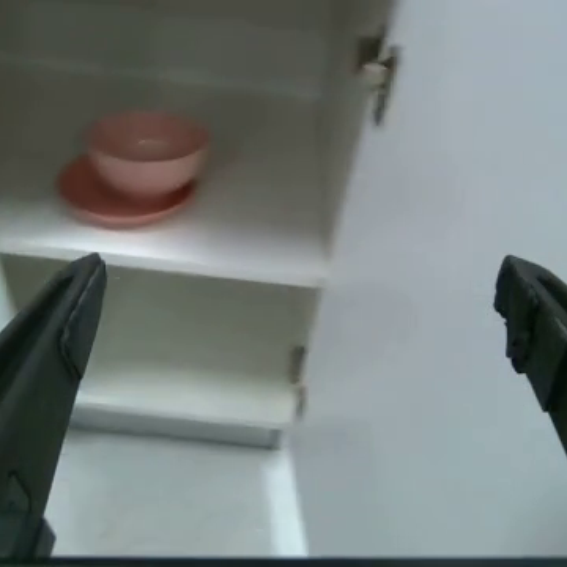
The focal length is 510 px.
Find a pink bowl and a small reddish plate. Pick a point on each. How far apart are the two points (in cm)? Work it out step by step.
Pink bowl: at (147, 144), depth ≈ 63.9 cm
Small reddish plate: at (104, 207), depth ≈ 57.7 cm
Difference in the image plane ≈ 9.4 cm
Depth difference = 63.9 - 57.7 = 6.2 cm
Straight-line distance = √(difference in the image plane² + depth difference²) = √(9.4² + 6.2²) = 11.3 cm
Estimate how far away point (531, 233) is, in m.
0.224
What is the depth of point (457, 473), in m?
0.279
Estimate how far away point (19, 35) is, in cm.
82.1
